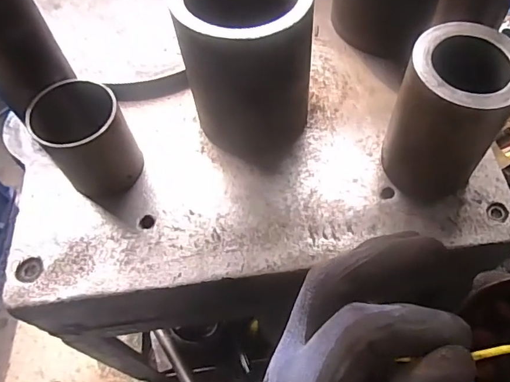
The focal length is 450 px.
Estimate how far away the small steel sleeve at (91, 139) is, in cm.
40.0
